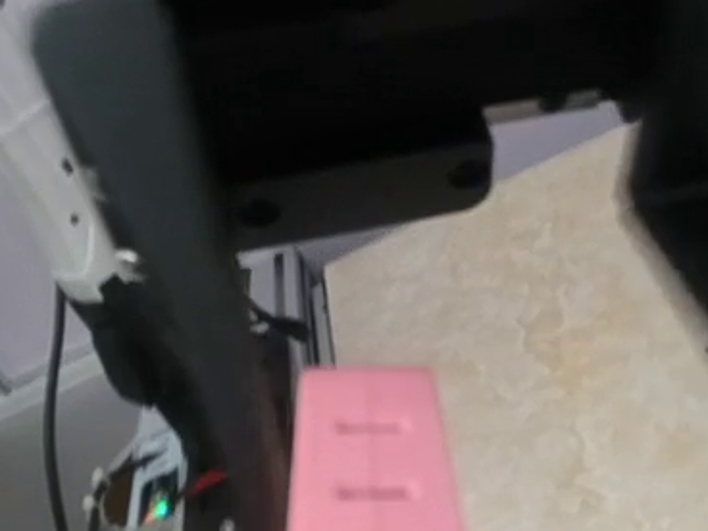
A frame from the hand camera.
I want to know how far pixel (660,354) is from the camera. Maybe 0.501 m.
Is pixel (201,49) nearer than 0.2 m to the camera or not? Yes.
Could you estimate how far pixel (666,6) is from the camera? Close to 0.157 m.
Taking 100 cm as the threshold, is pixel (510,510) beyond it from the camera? No.
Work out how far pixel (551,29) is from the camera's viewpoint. 0.163 m from the camera.
